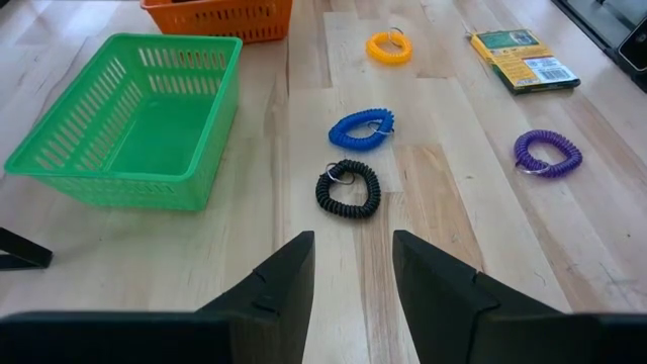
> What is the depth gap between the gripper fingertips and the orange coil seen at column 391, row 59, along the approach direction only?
The approach-axis offset between the TCP and the orange coil seen at column 391, row 59 is 11 in.
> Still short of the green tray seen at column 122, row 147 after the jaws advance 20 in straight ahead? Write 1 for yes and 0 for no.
0
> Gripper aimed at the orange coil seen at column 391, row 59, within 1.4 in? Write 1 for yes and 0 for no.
0
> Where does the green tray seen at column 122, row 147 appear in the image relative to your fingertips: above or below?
The green tray seen at column 122, row 147 appears above the fingertips in the image.
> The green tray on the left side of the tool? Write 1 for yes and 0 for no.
1
